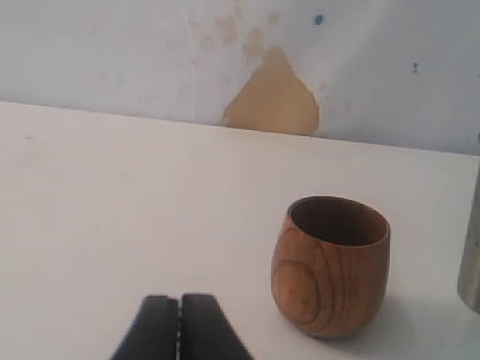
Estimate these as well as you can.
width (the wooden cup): 5.9 cm
